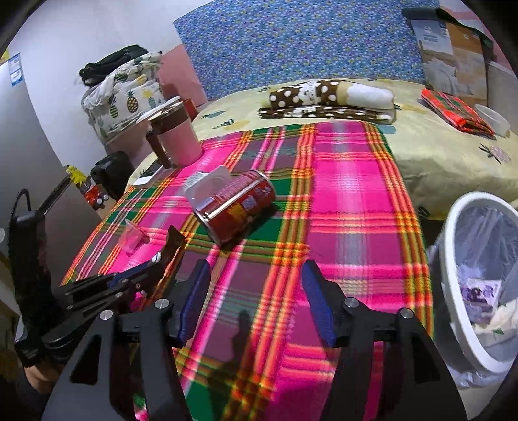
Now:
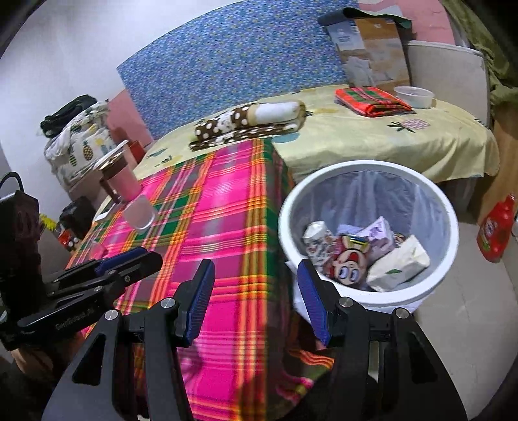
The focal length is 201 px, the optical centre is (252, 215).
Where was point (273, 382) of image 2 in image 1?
out of view
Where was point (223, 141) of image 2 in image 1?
[302, 114]
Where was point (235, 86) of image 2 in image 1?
[308, 59]
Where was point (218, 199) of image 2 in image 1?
[346, 200]
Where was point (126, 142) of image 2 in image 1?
[178, 98]
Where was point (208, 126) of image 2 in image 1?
[286, 94]
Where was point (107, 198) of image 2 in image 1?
[151, 156]
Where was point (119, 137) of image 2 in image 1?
[169, 93]
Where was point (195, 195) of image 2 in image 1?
[301, 181]
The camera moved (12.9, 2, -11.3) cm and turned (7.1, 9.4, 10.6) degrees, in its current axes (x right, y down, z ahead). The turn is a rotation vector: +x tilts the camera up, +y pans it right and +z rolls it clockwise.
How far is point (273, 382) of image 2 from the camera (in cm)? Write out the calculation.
Same point in image 1: out of view, so can't triangulate
Estimated depth ~ 12.8 cm
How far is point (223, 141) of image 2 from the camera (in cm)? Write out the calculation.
Same point in image 1: (302, 114)
Lens distortion: too large to triangulate
Estimated depth ~ 79.1 cm
